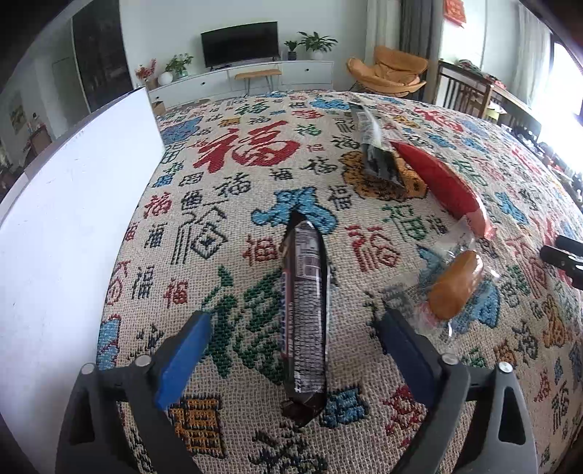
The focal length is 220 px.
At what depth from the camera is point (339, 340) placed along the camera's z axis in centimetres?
10.6

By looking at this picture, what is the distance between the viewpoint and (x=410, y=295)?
0.12 metres

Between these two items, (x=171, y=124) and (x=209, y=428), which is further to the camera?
(x=171, y=124)

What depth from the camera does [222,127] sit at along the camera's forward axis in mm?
277

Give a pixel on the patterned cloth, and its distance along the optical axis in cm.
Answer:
(233,203), 17.0 cm

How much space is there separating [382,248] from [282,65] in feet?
8.50

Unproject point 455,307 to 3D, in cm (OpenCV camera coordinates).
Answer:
(8.9, 3.1, 9.8)

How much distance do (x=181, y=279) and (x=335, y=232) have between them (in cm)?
10.7

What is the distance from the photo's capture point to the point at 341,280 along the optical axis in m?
0.13

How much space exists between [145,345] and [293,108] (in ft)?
1.19

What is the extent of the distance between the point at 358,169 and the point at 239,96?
252.3 centimetres

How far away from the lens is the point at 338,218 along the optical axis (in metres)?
0.16

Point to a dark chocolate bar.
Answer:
(304,302)

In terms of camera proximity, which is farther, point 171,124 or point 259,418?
point 171,124

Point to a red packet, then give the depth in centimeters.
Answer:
(441,182), 15.6 centimeters

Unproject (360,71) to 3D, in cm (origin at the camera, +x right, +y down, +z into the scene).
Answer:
(53.6, -145.8, 133.9)

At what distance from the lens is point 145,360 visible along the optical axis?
6.2cm

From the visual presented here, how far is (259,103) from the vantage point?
0.34 metres

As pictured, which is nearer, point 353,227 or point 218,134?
point 353,227

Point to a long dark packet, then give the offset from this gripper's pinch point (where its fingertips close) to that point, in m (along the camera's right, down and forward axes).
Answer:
(374,152), offset (0.075, -0.127, 0.057)

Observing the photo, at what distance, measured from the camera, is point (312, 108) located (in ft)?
1.02

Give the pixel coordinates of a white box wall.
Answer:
(72, 226)
